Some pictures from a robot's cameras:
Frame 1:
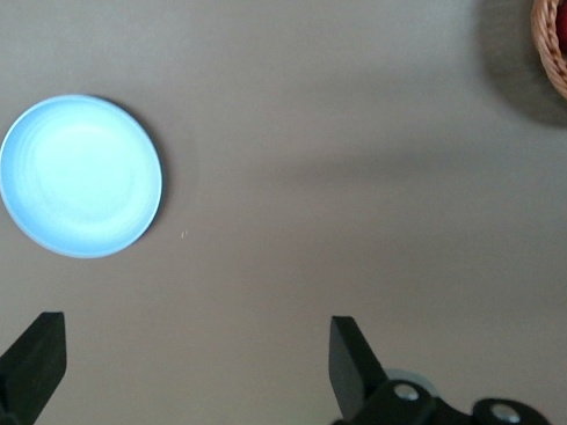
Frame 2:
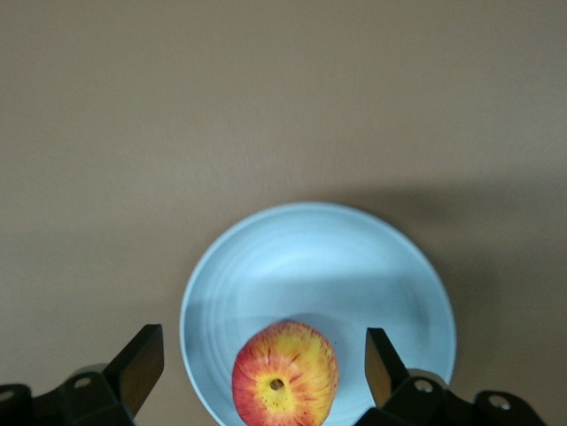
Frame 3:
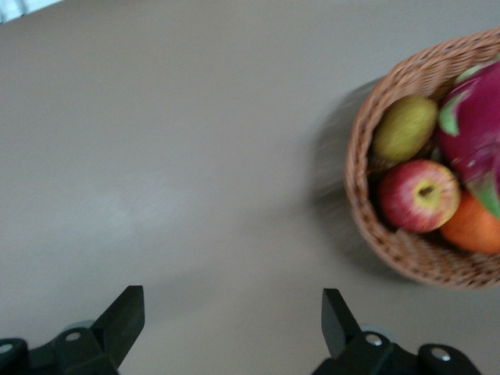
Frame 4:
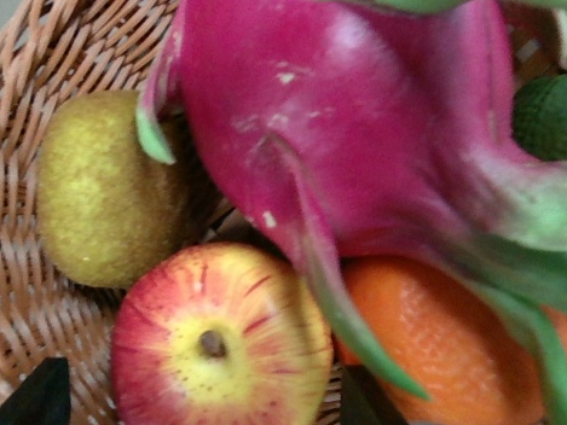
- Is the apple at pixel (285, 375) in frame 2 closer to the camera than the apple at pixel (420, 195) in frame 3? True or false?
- True
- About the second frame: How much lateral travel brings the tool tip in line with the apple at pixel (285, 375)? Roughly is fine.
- Right by 10 mm
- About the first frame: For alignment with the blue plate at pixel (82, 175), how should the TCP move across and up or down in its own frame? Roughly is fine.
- Left by 169 mm; up by 23 mm
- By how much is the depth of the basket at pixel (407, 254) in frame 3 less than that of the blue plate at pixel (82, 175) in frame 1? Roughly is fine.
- 255 mm
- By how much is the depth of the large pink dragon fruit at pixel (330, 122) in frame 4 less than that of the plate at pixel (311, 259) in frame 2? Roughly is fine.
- 153 mm
